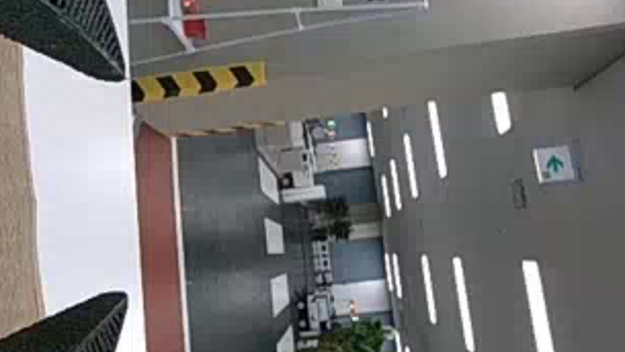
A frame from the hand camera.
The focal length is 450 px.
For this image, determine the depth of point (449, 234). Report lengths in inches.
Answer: It's 261.1 inches away.
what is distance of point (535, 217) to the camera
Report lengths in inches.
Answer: I'd say 145.2 inches.
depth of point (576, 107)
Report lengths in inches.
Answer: Looks like 114.9 inches.
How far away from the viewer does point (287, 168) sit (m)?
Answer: The camera is 9.015 metres from point (287, 168).
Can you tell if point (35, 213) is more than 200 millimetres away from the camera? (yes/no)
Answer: yes
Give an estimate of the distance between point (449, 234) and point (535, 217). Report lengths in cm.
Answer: Roughly 299.6 centimetres.
